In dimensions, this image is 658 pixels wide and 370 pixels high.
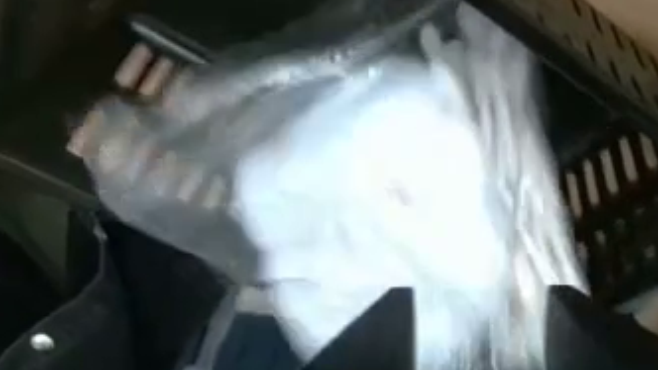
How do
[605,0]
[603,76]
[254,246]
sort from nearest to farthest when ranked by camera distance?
1. [603,76]
2. [605,0]
3. [254,246]

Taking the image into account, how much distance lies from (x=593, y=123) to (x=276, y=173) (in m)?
0.095

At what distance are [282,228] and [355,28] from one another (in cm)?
5.3

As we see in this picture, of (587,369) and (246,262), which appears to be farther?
(246,262)

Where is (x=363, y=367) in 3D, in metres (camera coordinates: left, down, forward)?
(-0.004, 0.021, 0.074)

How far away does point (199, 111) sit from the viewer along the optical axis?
172 millimetres

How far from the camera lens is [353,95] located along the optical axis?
15.3 cm

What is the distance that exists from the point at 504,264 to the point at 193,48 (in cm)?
10.9

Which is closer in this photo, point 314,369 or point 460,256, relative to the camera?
point 314,369

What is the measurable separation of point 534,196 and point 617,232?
4.1 centimetres

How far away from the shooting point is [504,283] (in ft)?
0.542

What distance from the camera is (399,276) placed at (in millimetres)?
168

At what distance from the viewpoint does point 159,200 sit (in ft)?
0.573

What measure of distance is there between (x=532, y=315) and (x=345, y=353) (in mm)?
105

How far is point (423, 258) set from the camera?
16.5 cm

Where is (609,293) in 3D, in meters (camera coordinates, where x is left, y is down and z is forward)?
(-0.083, 0.032, 0.179)

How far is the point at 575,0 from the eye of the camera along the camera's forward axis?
151 millimetres

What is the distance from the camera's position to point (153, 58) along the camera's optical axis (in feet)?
0.648

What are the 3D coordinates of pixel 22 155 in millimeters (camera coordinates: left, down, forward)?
(77, -7, 177)

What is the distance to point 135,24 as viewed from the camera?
0.194m

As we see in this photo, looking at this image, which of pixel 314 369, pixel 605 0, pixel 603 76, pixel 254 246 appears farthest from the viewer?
pixel 254 246
